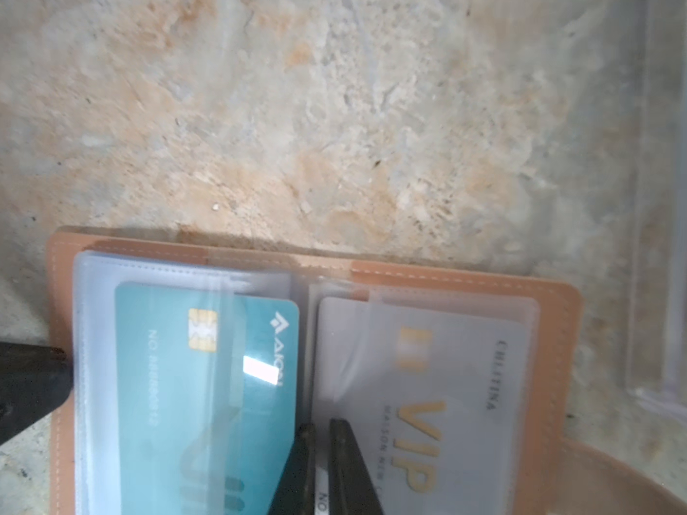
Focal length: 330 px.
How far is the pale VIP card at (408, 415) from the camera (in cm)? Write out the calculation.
Actual span ≈ 6.0 cm
Edge pixels: (313, 405), (519, 428)
Span in the image = √((519 − 313)² + (428 − 405)²) = 207 px
Depth = focal length × actual span / span in the image = 330 × 6.0 / 207 = 9.6 cm
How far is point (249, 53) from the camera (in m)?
0.097
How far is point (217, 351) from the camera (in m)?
0.104
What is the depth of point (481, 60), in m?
0.087
